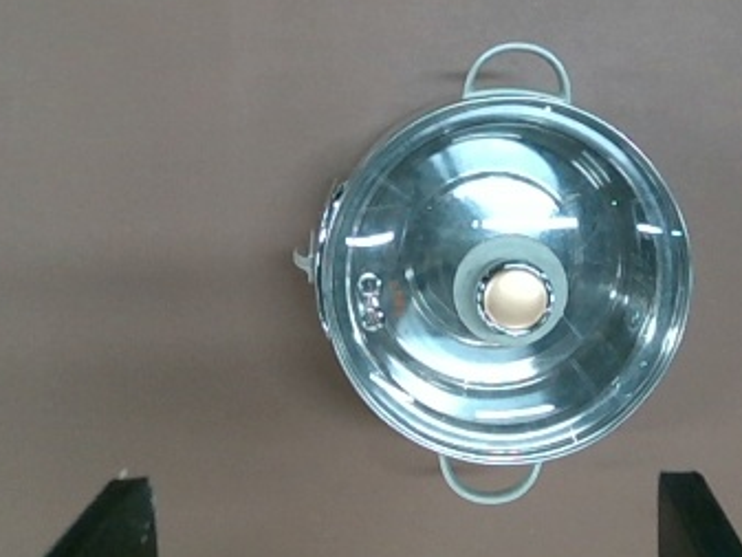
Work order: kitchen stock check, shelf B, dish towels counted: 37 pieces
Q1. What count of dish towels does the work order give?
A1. 37 pieces

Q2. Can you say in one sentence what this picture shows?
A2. A lidded pot with two side handles sits on a plain brownish surface, seen from above.

Q3. How far does the hand have to reach forward to get level with the pot at <503, 291> (cm)? Answer in a sentence.
A3. The forward offset of the pot at <503, 291> from the gripper's fingertips along the gripper's axis is 33.6 centimeters.

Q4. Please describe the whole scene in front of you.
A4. I'm looking down at a shiny pot with a see-through lid, a pale knob in the middle and a looped handle at the top and bottom. A small tap-like part sticks out on its left side. The brownish surface around it is otherwise bare, and the dark tips of my gripper show at the bottom corners.

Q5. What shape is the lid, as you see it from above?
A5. Round, like a circle.

